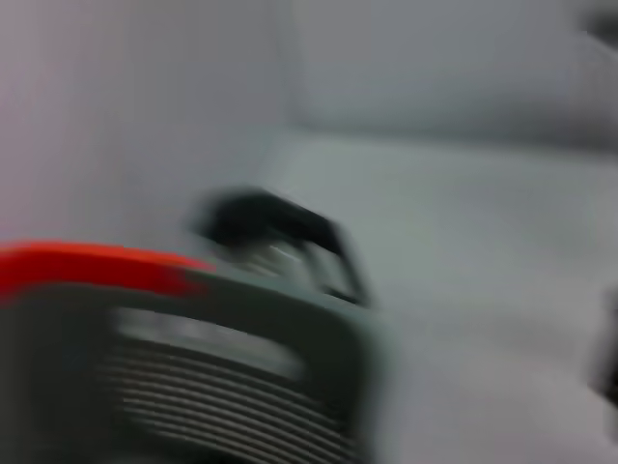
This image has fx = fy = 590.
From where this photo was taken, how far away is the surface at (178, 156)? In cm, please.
60.8 cm

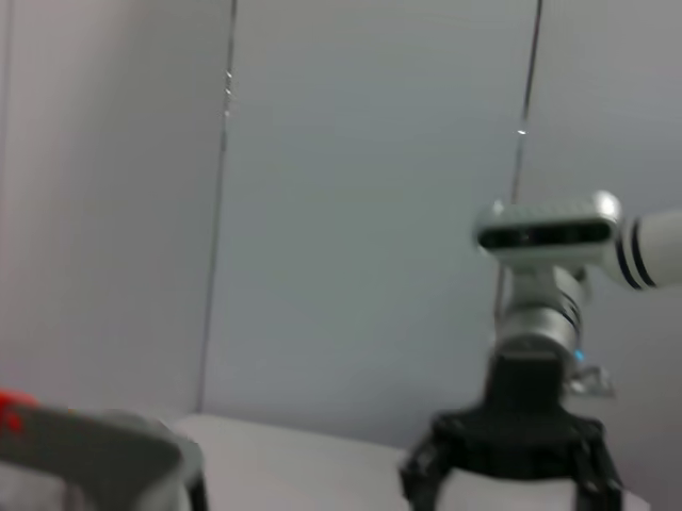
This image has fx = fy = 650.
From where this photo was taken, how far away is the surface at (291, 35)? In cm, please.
84.6 cm

